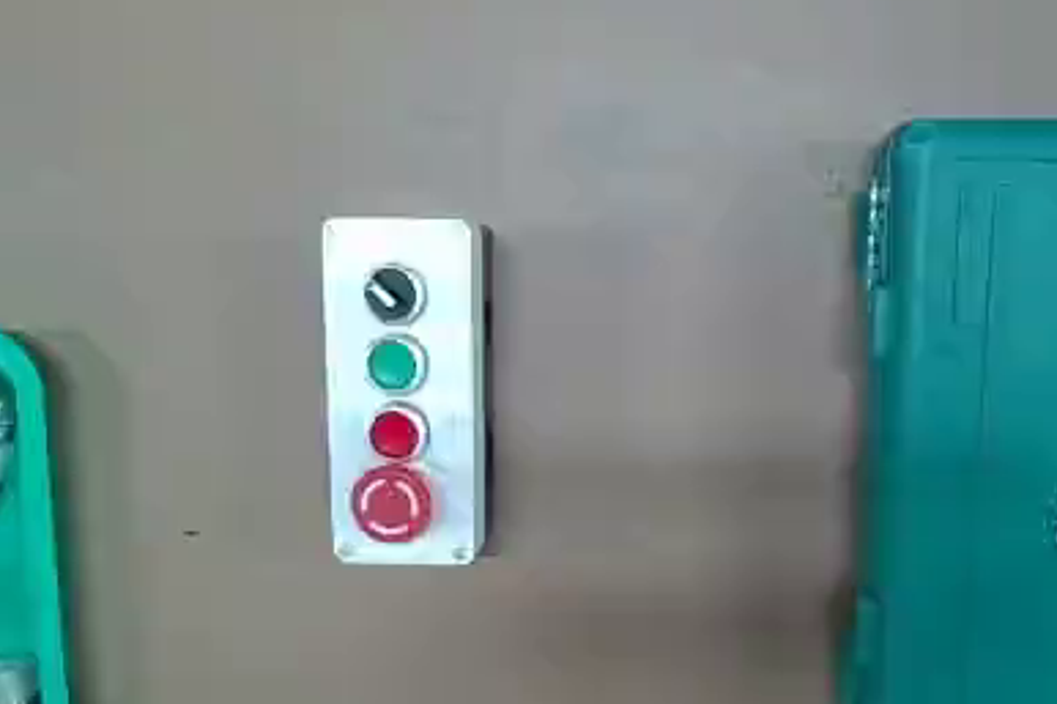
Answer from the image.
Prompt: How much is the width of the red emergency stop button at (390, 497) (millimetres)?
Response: About 36 mm

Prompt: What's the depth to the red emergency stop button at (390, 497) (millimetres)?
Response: About 508 mm

